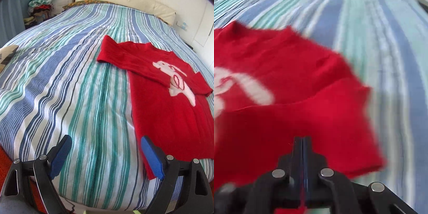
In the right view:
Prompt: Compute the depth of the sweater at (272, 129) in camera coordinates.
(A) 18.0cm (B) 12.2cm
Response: (A)

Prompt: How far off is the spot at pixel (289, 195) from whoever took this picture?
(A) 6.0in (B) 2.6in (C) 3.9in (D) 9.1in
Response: (B)

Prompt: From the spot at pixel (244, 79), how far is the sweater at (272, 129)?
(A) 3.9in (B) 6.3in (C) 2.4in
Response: (A)

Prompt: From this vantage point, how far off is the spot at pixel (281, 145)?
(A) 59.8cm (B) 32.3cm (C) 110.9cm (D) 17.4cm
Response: (D)

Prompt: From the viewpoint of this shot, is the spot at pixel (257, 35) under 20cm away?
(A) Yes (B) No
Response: (B)

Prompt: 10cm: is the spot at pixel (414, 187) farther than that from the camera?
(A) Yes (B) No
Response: (A)

